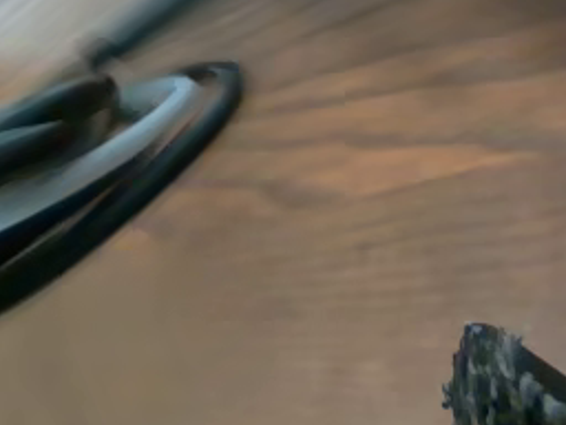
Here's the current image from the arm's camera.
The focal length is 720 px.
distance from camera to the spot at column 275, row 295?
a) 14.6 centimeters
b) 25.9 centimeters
b
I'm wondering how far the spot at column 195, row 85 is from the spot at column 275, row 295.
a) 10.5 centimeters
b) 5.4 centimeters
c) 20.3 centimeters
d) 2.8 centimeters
a
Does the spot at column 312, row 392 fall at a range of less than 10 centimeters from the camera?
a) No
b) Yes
a
